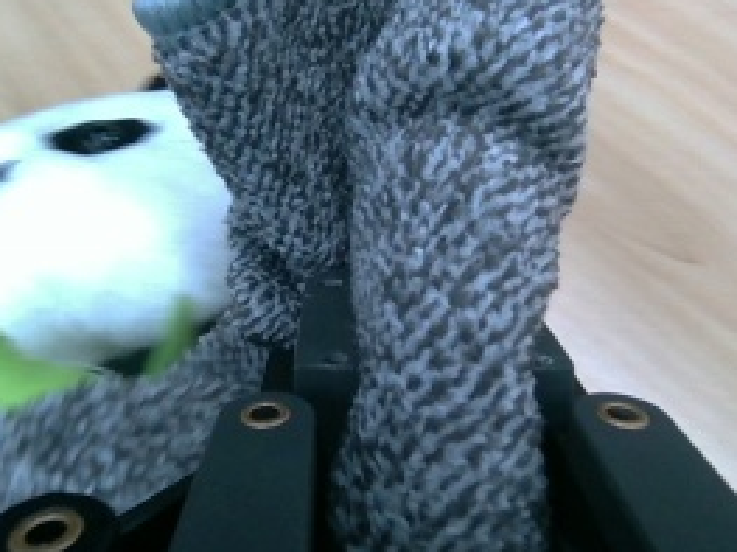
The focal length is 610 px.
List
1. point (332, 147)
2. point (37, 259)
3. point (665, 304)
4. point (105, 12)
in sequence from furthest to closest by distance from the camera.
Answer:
point (105, 12) → point (665, 304) → point (37, 259) → point (332, 147)

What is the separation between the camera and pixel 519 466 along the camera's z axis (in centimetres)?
7.0

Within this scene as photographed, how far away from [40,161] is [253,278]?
80 mm

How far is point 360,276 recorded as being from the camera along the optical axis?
8.2cm

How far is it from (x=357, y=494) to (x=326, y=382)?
15 millimetres

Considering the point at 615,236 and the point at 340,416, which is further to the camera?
the point at 615,236

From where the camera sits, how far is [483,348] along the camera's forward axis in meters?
0.072

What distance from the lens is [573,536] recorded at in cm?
7.1

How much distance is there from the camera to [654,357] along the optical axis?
21.1cm

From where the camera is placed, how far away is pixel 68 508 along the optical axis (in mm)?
59

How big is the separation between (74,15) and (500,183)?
313mm

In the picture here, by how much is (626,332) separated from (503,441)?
0.163 meters

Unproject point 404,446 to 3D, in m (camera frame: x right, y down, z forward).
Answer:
(0.004, 0.020, 0.070)

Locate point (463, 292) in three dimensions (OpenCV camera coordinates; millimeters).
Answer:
(11, 2, 73)

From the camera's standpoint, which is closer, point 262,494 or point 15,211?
point 262,494

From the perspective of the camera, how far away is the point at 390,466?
0.228 ft

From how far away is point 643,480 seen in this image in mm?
63

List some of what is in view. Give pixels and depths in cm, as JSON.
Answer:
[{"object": "grey cloth", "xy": [424, 228], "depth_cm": 7.6}]
